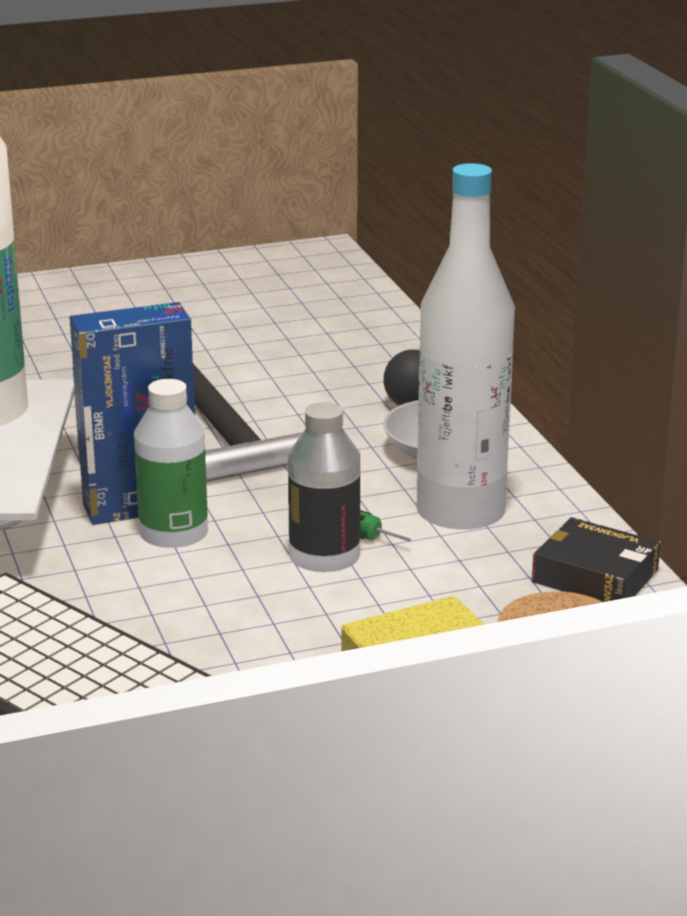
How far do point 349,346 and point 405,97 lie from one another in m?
3.367

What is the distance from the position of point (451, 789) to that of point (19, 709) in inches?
20.01

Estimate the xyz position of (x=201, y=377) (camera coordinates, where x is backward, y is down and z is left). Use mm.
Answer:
(-1789, -77, 134)

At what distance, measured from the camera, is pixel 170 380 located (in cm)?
152.9

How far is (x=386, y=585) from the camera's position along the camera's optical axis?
150.1cm

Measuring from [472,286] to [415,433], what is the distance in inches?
10.26

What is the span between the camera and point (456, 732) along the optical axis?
2.905ft

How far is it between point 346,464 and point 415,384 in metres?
0.283

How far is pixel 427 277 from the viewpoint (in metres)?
4.004

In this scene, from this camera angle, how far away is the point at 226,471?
1649 millimetres

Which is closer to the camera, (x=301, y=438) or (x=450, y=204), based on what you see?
(x=301, y=438)

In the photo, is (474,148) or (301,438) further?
(474,148)

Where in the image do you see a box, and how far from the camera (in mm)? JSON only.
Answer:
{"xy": [596, 561], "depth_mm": 1481}

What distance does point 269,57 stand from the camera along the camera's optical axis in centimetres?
551.9

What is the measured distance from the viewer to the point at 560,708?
90.0 centimetres

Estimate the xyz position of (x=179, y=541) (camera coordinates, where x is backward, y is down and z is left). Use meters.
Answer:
(-1.552, 0.069, 0.135)

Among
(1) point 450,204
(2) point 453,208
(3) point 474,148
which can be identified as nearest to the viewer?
(2) point 453,208

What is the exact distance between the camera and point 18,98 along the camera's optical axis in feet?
6.567
